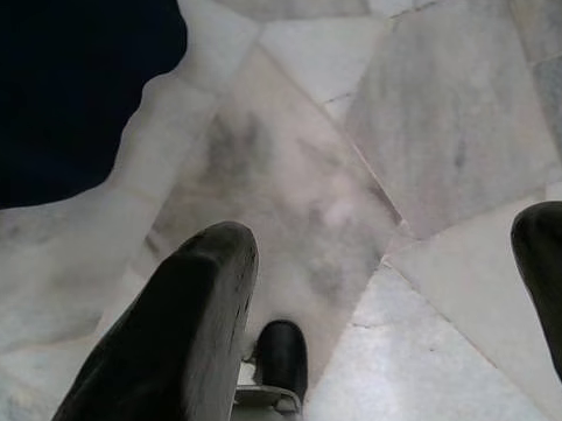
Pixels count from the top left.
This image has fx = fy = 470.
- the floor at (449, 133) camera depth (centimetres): 64
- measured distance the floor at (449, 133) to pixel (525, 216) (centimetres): 59
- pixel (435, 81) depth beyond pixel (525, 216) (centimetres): 56
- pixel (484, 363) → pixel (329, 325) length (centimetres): 21
